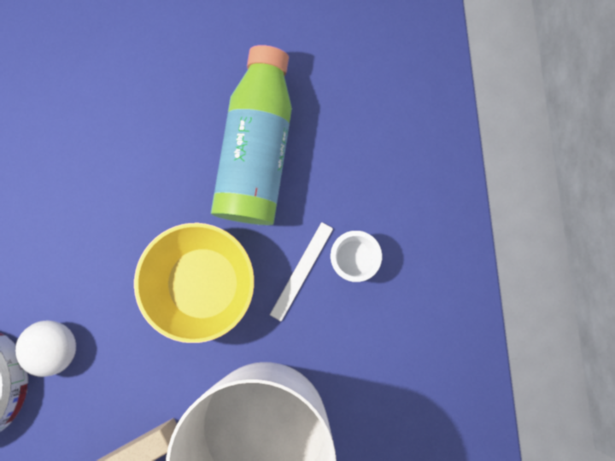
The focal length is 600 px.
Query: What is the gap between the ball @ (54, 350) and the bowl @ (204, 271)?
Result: Approx. 6.1 centimeters
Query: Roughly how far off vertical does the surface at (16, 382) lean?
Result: Approx. 0°
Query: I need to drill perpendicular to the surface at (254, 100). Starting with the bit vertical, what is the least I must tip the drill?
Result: Approx. 6°
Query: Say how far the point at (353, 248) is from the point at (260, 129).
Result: Approx. 11.5 centimeters
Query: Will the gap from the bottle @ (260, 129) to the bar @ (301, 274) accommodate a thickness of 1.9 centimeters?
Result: Yes
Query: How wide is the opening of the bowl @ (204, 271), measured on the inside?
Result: Approx. 7.9 centimeters
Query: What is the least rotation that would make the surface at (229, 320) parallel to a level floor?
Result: Approx. 70°
